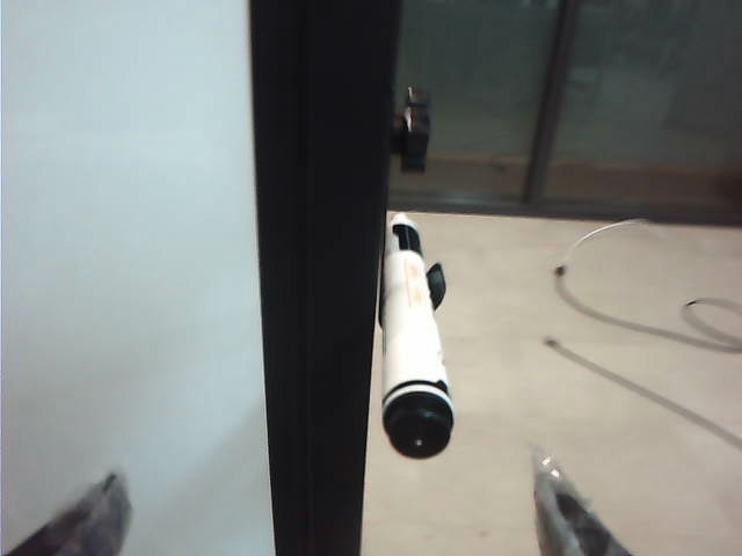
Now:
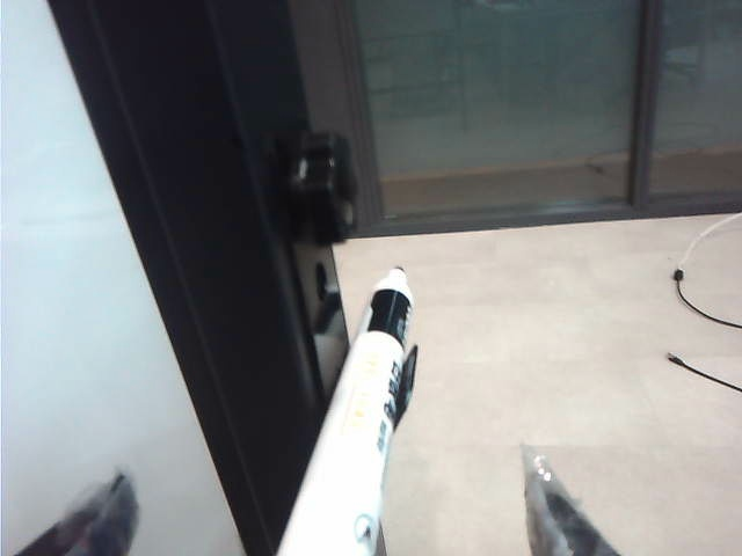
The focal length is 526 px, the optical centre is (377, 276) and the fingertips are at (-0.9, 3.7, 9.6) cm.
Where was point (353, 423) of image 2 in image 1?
[416, 302]
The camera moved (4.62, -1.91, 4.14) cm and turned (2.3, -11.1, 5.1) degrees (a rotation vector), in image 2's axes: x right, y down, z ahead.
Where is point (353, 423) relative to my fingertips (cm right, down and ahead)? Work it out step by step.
Match in image 1: (416, 302)
Lens distortion: small
Corrected for the turn = (416, 302) rotated by (-2.3, 11.1, -5.1) degrees = (525, 316)
Disparity in x = 525 - 353 = 172 px
Pixels from centre = 525 - 377 = 148 px
Depth = (focal length * move right - pixels from centre * move ahead) / disparity = (526 * 4.62 - 148 * 4.14) / 172 = (2430.12 - 612.72) / 172 = 1817.4 / 172 = 10.6 cm
Right of the camera = (x - centre x) * depth / focal length = (353 - 377) * 10.6 / 526 = -0.5 cm
Down from the camera = (y - centre y) * depth / focal length = (423 - 276) * 10.6 / 526 = 3.0 cm
Offset = (right, down, depth) - fingertips = (-0.5, 3.0, 10.6) - (-0.9, 3.7, 9.6) = (0.4, -0.7, 1.0) cm
Between the fingers? maybe
